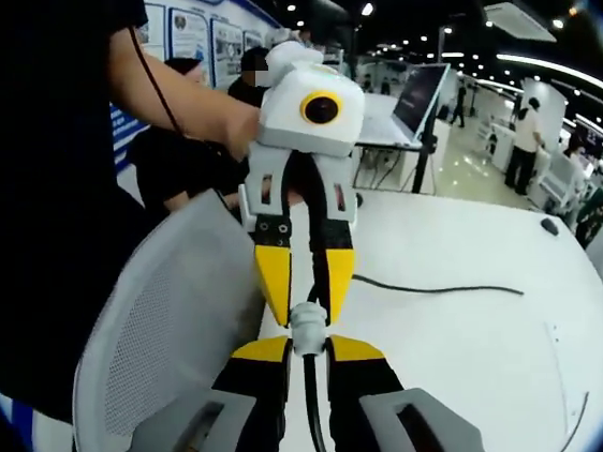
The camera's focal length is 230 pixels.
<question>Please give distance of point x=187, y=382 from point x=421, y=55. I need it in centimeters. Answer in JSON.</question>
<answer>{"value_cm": 596.6}</answer>
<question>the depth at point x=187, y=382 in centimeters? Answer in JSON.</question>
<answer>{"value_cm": 21.0}</answer>
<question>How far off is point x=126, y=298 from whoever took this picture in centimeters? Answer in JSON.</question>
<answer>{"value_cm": 18.8}</answer>
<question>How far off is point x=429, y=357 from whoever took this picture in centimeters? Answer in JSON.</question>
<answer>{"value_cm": 24.6}</answer>
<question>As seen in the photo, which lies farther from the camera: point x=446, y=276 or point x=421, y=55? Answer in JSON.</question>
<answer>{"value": "point x=421, y=55"}</answer>
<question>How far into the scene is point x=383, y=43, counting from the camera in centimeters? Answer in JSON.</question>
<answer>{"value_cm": 356.8}</answer>
